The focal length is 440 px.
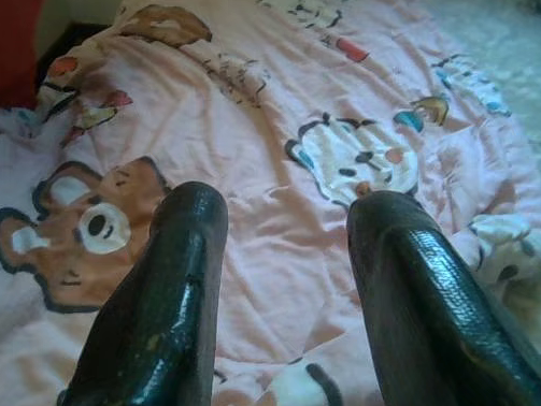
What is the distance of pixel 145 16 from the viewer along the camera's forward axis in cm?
80.0

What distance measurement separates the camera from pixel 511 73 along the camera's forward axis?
88.1 cm

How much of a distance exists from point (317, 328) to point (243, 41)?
23.07 inches

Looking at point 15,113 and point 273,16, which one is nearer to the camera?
point 15,113

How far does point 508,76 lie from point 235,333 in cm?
78.8

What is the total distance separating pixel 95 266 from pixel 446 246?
1.281 feet

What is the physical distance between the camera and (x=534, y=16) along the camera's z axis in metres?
1.12

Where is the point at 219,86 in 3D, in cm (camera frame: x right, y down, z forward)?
(-7.7, -17.6, 65.2)

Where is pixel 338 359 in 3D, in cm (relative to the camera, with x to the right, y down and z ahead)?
(4.5, 10.5, 29.5)

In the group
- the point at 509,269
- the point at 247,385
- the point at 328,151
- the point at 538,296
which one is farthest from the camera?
the point at 328,151

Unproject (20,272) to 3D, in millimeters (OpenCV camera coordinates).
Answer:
(-216, 60, 369)

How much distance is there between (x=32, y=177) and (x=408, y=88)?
1.945ft

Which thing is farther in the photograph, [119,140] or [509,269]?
[119,140]

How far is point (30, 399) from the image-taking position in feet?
1.02

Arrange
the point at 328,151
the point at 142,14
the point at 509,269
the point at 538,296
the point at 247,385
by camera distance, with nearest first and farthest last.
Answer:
the point at 247,385, the point at 509,269, the point at 538,296, the point at 328,151, the point at 142,14

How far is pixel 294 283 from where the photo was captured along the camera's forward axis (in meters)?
0.44

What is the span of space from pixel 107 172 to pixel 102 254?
4.51 inches

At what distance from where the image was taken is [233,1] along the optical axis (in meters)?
0.89

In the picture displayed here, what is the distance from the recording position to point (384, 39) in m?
0.88

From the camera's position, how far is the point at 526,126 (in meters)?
0.75

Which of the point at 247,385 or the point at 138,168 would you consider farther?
the point at 138,168

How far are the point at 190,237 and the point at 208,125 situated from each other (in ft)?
1.71

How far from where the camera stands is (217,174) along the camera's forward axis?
0.52 meters
